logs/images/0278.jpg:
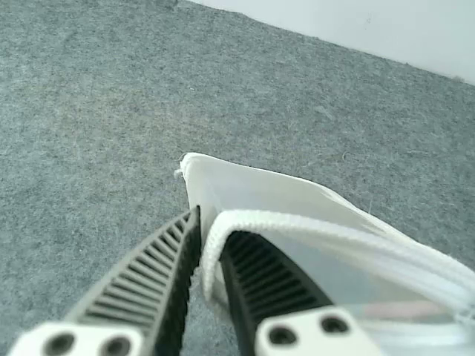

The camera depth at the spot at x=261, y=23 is 563 mm.
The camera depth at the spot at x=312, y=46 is 558 mm.
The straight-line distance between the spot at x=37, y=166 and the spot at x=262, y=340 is 397 mm.
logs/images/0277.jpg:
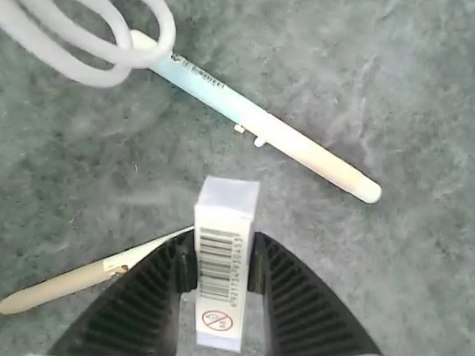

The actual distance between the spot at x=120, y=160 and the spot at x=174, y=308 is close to 116 mm.
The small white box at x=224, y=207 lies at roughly 117 mm from the camera.
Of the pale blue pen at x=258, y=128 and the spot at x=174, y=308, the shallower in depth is the spot at x=174, y=308.
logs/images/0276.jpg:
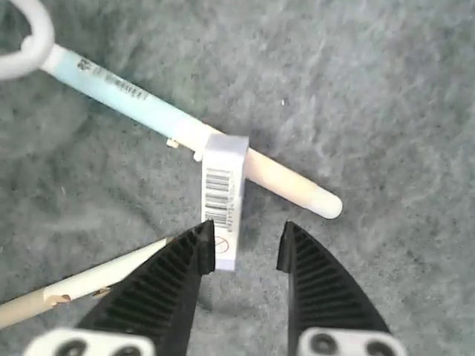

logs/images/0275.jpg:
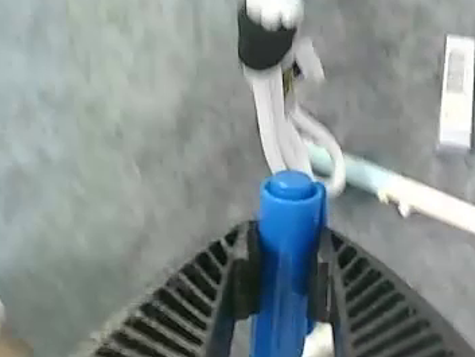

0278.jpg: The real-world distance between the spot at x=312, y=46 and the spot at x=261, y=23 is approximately 93 mm.
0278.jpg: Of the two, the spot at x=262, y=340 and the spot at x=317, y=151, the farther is the spot at x=317, y=151.
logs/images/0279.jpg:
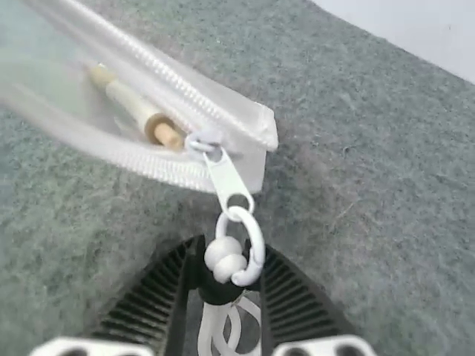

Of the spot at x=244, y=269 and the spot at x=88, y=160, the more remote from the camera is the spot at x=88, y=160.
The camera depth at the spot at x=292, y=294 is 97 mm.
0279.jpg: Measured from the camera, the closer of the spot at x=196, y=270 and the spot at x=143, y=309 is the spot at x=143, y=309.
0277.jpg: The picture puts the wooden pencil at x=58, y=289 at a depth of 214 mm.
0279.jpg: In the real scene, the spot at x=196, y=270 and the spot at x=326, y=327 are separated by 50 mm, point to point.
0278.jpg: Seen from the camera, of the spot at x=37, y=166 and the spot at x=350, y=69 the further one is the spot at x=350, y=69.
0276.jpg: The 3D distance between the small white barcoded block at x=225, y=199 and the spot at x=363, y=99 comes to 73 mm.
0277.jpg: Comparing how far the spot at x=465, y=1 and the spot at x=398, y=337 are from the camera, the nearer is the spot at x=465, y=1.
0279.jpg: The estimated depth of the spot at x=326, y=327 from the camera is 84 mm.
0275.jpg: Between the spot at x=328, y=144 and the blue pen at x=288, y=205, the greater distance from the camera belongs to the spot at x=328, y=144.
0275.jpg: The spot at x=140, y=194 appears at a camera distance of 322 mm.
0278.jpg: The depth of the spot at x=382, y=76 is 546 mm.
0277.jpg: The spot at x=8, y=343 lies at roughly 226 mm from the camera.
